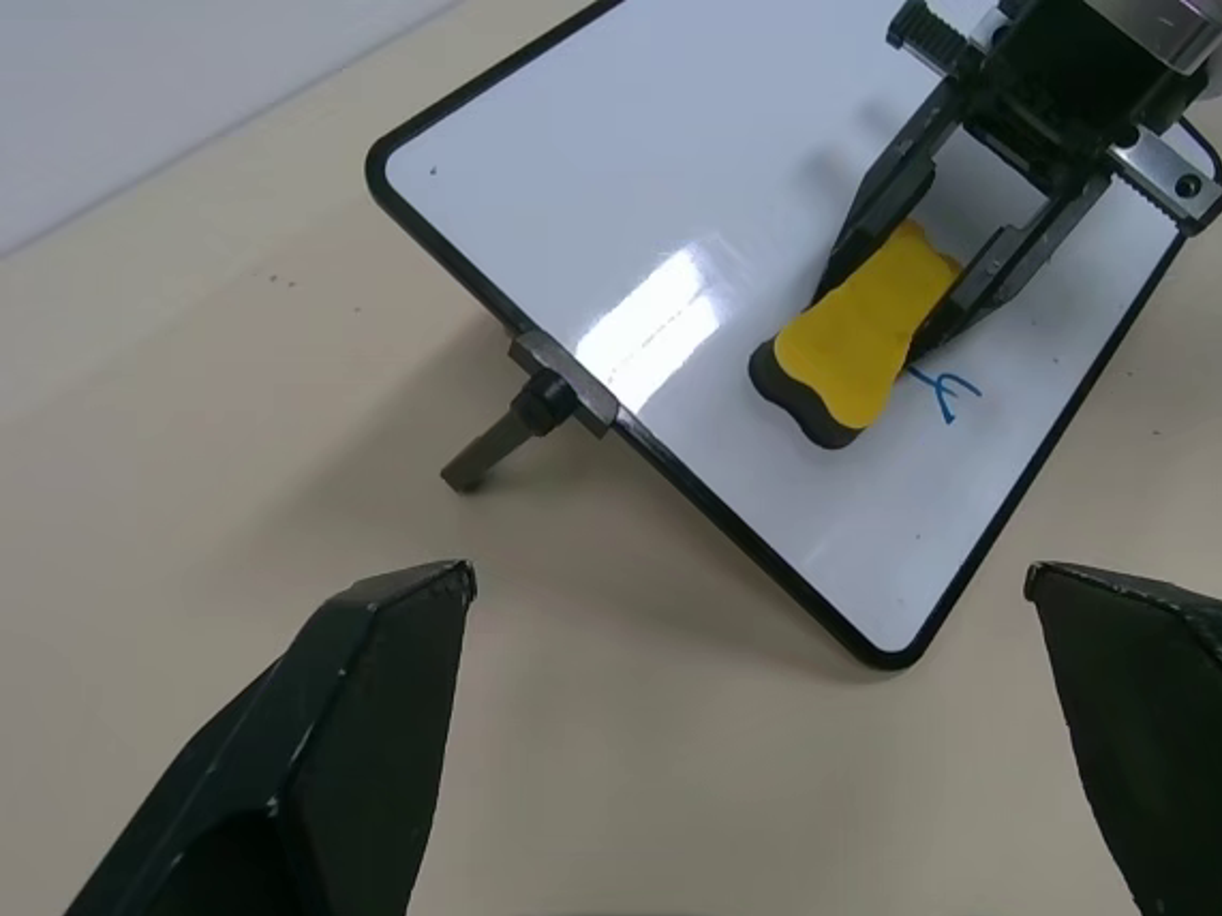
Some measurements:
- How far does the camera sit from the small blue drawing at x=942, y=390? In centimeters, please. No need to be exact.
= 26
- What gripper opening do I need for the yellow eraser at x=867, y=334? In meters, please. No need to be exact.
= 0.03
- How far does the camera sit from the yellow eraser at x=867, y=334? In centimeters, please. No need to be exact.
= 23
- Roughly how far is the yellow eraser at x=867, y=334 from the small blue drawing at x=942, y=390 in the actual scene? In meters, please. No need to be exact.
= 0.04
